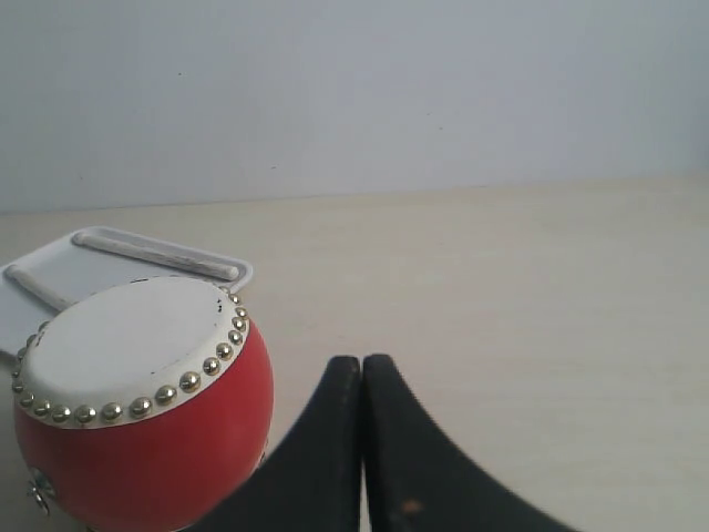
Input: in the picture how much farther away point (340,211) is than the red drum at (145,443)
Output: about 394 mm
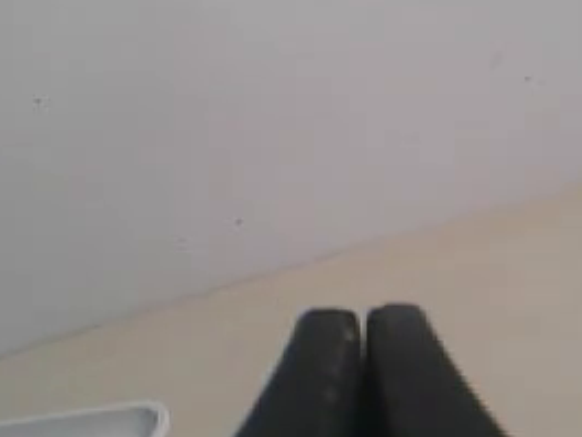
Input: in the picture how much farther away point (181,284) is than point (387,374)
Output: about 634 mm
